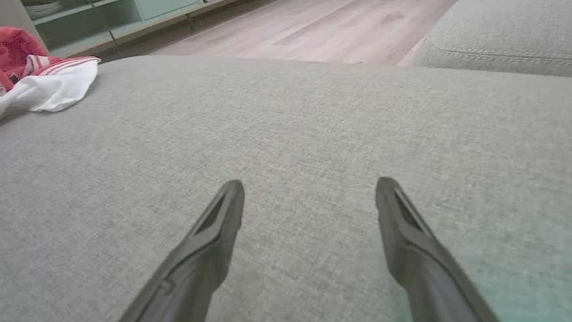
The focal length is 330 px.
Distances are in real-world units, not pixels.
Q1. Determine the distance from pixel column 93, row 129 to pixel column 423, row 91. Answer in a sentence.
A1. They're about 0.225 m apart.

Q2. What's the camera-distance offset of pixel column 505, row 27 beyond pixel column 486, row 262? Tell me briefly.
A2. 0.268 m.

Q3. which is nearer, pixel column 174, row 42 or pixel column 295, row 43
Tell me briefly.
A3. Pixel column 295, row 43.

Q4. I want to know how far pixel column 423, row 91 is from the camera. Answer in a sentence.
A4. Its depth is about 0.196 m.

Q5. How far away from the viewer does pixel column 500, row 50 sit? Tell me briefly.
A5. 0.345 m.

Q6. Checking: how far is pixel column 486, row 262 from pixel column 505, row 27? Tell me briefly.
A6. approx 0.378 m

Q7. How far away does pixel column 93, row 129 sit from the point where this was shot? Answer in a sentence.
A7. The camera is 0.238 m from pixel column 93, row 129.

